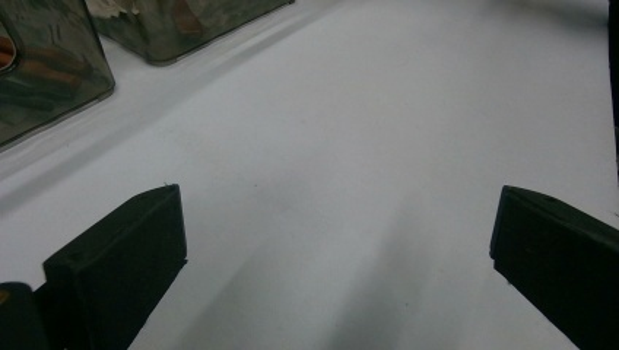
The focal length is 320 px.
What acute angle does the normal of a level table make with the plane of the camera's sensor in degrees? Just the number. 51
